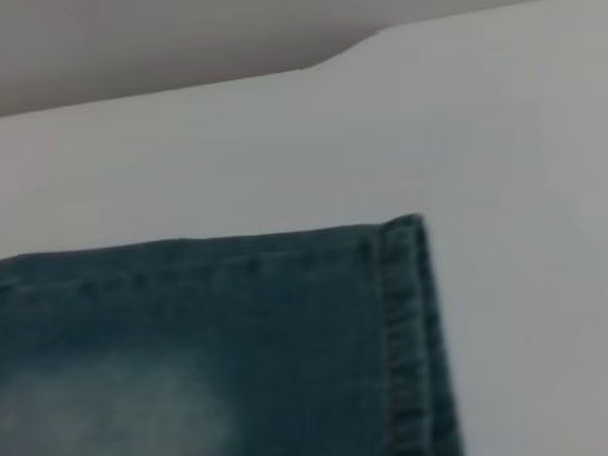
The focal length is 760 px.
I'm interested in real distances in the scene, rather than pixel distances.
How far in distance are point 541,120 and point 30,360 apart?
0.896 feet

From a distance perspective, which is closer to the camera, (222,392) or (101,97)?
(222,392)

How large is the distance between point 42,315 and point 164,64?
0.602ft

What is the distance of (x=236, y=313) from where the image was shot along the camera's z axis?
1.163 ft

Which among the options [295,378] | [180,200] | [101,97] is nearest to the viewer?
[295,378]

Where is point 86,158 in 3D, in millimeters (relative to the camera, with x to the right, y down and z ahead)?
(-130, -42, 470)

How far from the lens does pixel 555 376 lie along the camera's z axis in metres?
0.28

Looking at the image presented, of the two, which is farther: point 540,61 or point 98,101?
point 98,101

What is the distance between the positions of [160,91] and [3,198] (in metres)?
0.12

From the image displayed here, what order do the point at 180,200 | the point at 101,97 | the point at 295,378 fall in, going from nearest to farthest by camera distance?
the point at 295,378
the point at 180,200
the point at 101,97

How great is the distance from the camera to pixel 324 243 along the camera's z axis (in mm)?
361

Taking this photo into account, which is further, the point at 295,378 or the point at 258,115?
the point at 258,115

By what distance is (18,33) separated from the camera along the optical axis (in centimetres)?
49.2

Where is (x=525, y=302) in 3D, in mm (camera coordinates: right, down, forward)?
(90, 31, 307)

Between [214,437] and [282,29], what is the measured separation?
249mm

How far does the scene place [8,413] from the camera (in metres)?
0.36

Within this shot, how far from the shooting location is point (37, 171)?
1.563 feet

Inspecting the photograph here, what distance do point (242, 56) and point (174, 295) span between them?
0.579 ft

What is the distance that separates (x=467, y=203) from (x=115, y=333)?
7.04 inches

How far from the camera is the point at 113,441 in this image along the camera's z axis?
335mm

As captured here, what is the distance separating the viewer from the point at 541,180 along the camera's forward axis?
342mm

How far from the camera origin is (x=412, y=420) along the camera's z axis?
0.955ft

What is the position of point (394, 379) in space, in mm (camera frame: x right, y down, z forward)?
(37, 61, 304)
